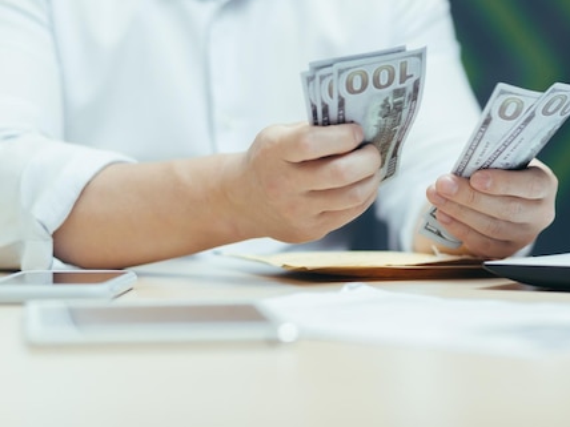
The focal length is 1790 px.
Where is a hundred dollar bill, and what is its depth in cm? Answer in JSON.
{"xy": [510, 135], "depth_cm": 121.6}
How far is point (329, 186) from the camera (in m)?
1.22
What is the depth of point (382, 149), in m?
1.24
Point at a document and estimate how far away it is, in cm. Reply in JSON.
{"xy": [500, 322], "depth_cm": 91.6}
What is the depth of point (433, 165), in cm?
163.8
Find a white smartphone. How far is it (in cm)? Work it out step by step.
Location: (152, 322)
Edge pixels: (24, 322), (296, 327)
Span in pixels = sqrt((296 - 24)**2 + (327 - 322)**2) = 272 px
Actual span ~ 14.1 cm
Distance from the camera = focal length * actual span / span in pixels = 1790 * 14.1 / 272 = 92.8 cm
